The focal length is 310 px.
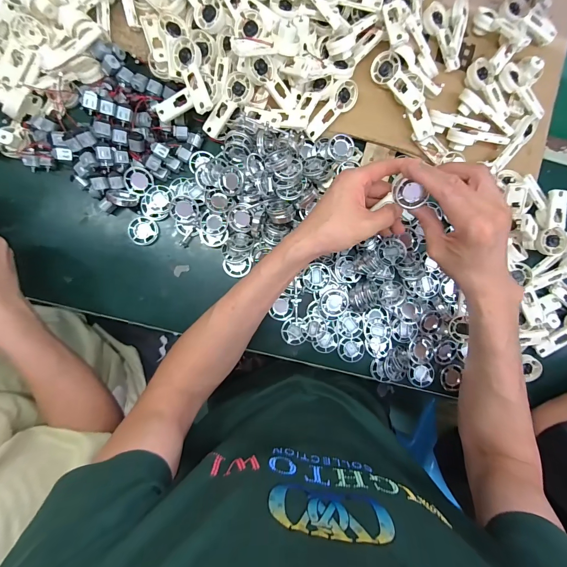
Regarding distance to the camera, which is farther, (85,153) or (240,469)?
(85,153)

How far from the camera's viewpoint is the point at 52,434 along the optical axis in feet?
1.284

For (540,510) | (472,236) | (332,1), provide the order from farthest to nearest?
(332,1)
(540,510)
(472,236)

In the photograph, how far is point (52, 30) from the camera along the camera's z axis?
0.439m

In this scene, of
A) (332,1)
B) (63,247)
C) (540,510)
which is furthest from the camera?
(63,247)

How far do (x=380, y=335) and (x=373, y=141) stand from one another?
11.31 inches

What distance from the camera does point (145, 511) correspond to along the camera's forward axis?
25.3 centimetres

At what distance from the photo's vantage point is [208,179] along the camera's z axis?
17.48 inches

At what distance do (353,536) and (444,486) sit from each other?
2.162ft

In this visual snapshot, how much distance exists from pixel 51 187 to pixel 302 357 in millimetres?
438

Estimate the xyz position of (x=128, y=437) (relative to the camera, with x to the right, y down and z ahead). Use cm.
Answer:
(-15.5, 15.5, 33.1)

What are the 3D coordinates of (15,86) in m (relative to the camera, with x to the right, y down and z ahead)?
(-0.357, -0.265, 0.434)

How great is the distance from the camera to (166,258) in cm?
47.1

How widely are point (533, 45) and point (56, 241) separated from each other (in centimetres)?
79.5

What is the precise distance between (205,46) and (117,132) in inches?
6.52

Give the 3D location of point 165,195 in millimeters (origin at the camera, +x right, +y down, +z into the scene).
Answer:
(-166, -126, 452)

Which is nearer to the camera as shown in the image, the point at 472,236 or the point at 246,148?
the point at 472,236

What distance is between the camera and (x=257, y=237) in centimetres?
45.3

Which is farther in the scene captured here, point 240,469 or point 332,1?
point 332,1

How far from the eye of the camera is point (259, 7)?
0.399 meters

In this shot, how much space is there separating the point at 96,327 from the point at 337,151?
534 millimetres

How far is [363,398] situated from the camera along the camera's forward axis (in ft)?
1.753

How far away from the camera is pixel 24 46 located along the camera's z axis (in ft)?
1.408
